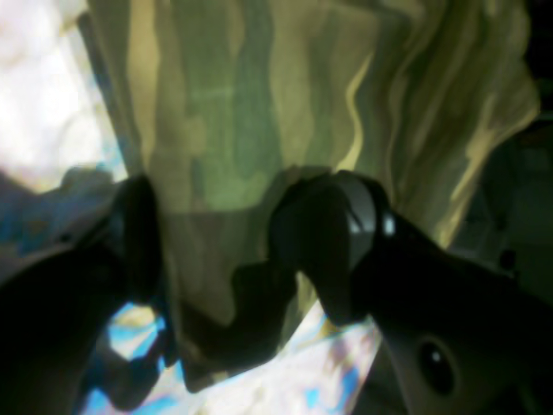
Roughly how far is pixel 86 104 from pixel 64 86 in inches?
0.65

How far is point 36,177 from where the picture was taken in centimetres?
9.8

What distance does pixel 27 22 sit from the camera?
3.76 inches

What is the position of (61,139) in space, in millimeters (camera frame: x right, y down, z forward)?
(-73, -23, 100)

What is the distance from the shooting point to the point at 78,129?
0.097 m

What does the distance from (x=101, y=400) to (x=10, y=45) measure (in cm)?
12.4

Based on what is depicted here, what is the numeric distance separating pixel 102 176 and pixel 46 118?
0.099ft

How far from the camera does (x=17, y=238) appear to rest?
3.65 inches

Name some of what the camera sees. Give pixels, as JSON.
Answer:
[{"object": "shirt", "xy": [250, 114]}]

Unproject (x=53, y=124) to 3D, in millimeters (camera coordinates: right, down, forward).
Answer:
(-77, -29, 101)

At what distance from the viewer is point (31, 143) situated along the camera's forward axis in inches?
3.85

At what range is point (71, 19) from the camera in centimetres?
10.2

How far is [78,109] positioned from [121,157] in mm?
21

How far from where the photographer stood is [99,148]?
96 millimetres

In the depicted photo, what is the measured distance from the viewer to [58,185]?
9.5 cm
